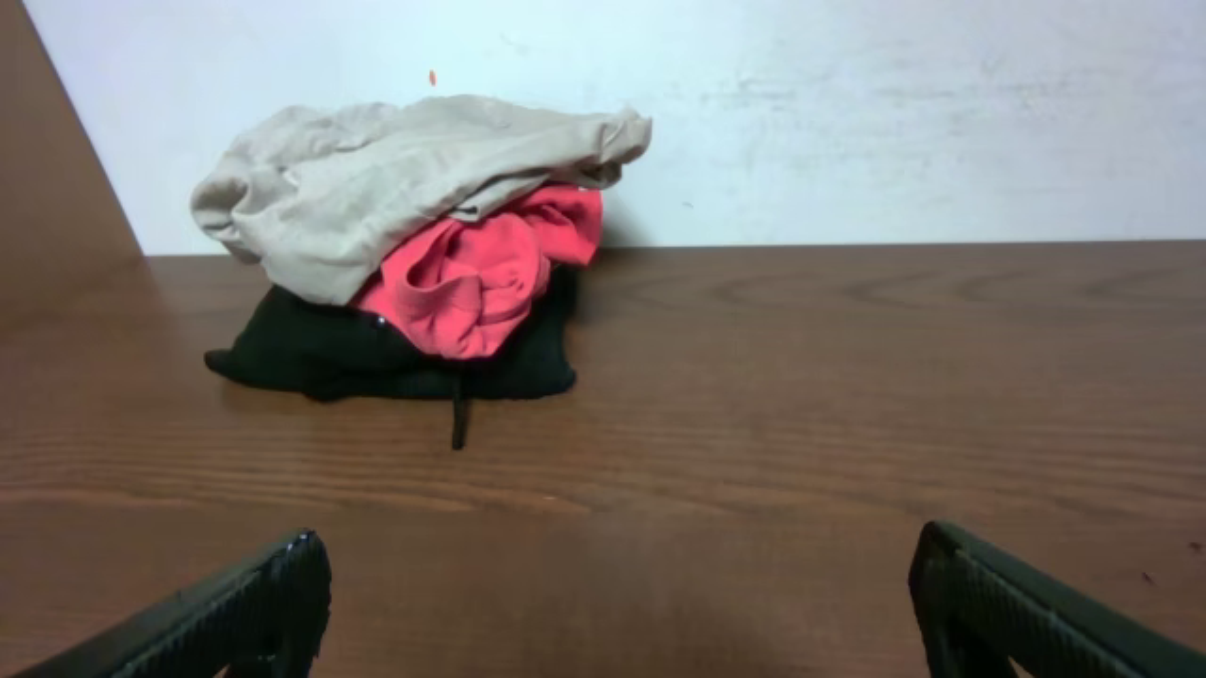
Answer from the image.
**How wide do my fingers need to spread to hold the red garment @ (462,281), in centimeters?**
6.8 centimeters

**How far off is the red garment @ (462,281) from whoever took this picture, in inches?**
13.6 inches

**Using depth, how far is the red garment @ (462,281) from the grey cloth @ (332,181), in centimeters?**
9.8 centimeters

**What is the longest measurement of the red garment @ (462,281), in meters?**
0.135 meters

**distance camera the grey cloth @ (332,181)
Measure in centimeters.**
35.2 centimeters

